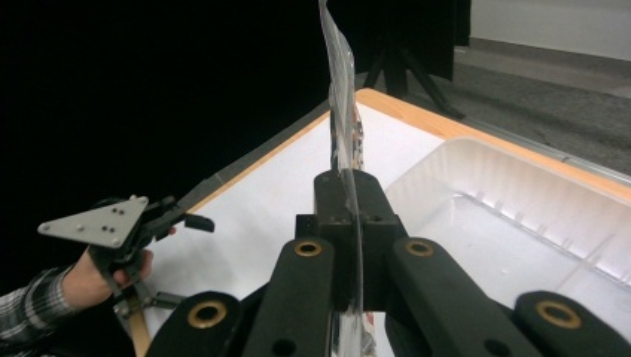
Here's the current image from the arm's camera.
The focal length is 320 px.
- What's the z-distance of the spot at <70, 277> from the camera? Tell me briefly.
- It's 39.3 cm away.
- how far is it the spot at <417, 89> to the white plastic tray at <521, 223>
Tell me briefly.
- Approximately 146.8 cm.
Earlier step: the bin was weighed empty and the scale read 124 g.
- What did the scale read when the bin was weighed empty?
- 124 g
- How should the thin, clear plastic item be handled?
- Grip it gently to avoid tearing it.
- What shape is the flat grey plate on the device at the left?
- Roughly triangular.
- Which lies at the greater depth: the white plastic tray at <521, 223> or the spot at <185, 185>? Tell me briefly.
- The farther one is the spot at <185, 185>.
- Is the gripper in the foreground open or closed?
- It is closed on a thin, clear plastic item.
